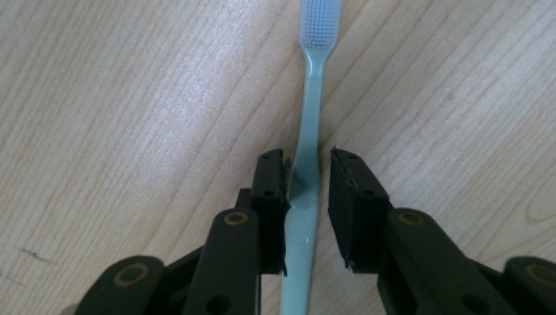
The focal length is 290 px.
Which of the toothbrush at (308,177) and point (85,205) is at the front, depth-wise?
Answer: toothbrush at (308,177)
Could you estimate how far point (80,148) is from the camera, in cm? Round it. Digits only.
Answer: 11
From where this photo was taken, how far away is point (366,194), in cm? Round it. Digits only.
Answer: 7
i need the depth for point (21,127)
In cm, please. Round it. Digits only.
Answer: 11
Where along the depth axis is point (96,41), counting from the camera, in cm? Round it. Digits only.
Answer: 10
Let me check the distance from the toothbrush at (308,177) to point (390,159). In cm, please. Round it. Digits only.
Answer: 4
